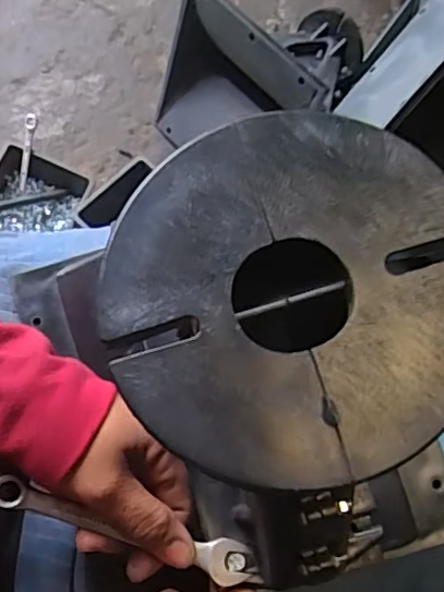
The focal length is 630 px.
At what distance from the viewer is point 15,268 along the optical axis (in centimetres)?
42.4

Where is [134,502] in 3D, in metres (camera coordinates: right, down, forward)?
(-0.040, 0.095, 0.278)

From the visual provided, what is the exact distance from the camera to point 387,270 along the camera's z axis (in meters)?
0.20

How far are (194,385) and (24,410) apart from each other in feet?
0.36

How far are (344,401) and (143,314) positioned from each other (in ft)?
0.22

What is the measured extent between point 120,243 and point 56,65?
959mm

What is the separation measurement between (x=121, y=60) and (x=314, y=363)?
3.232 ft

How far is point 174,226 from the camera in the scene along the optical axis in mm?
206

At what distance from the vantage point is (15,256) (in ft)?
1.43

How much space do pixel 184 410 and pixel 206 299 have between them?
0.04 metres

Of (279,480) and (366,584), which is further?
(366,584)

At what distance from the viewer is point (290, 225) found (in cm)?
20.8

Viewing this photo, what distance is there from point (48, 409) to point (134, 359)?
0.316 ft

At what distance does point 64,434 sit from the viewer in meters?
0.27

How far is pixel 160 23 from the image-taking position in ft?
3.66

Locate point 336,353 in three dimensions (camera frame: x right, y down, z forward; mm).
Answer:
(33, 19, 196)

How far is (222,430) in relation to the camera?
187 millimetres

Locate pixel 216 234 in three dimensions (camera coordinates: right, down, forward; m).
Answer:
(-0.003, -0.017, 0.206)

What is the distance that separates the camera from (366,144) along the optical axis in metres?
0.22
